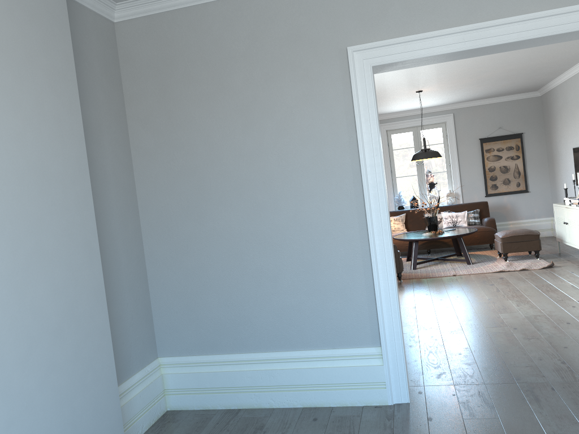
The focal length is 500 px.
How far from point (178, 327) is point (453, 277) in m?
4.47

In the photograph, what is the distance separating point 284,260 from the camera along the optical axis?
10.6 feet

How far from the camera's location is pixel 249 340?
3.31 m

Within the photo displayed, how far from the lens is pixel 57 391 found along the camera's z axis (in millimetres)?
2088

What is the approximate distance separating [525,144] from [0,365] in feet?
31.7

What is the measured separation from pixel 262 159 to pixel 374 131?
0.72 meters

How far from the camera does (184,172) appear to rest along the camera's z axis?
3334mm

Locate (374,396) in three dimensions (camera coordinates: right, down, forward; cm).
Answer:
(53, 113, 310)

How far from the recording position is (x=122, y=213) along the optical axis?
322 centimetres

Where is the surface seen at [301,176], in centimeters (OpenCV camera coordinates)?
(7, -23, 316)

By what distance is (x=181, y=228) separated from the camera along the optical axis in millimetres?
3361

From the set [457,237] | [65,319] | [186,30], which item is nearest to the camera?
[65,319]

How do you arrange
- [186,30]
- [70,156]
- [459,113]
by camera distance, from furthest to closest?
[459,113] → [186,30] → [70,156]

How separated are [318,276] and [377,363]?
0.65 m

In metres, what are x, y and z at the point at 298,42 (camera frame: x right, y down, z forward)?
(0.06, -1.06, 3.11)

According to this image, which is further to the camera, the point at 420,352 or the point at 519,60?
the point at 519,60

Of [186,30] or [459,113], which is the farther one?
[459,113]

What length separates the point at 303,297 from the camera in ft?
10.5

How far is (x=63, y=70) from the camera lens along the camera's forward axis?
2.35 m

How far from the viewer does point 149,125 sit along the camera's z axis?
3367 mm

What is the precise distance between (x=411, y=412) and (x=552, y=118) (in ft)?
25.1

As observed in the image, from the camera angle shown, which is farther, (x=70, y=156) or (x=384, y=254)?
(x=384, y=254)

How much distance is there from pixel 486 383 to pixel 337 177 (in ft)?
5.40
